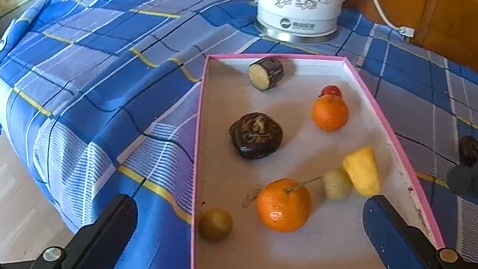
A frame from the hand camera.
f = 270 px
Would someone be mistaken to describe the greenish-brown round fruit @ (215, 224) as smaller than the dark brown fruit @ (255, 135)?
(A) no (B) yes
(A) no
If a gripper can open just wide enough to grasp the dark brown fruit @ (255, 135), can it open wide enough to grasp the greenish-brown round fruit @ (215, 224)?
(A) no (B) yes
(B) yes
